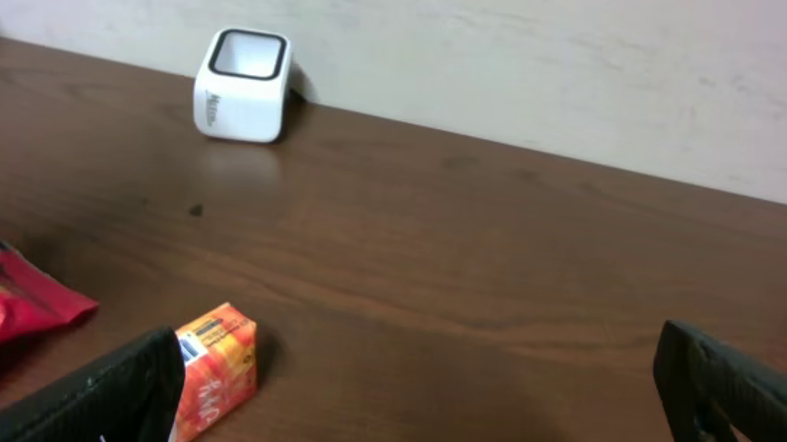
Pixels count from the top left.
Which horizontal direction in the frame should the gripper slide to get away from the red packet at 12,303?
Right.
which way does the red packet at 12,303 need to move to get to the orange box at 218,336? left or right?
Right.
